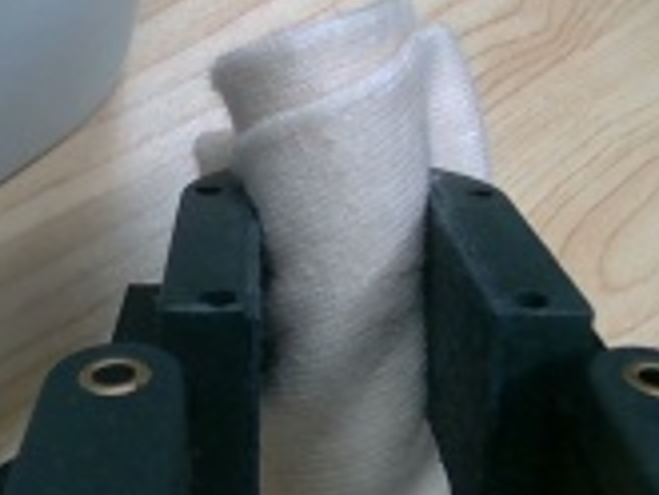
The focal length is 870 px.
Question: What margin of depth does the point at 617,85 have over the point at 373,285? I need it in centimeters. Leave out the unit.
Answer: 12.9

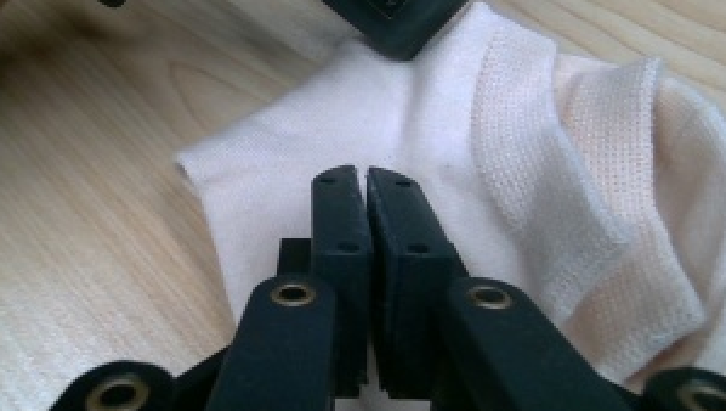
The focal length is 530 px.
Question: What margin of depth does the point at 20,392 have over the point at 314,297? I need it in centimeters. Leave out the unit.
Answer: 3.6

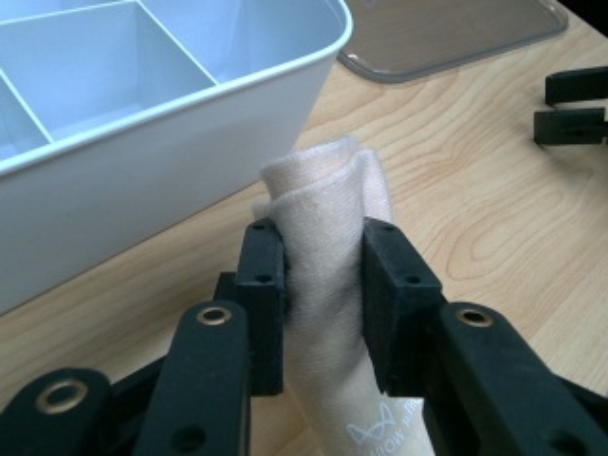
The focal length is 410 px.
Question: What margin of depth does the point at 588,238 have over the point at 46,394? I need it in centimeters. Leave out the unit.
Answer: 21.1

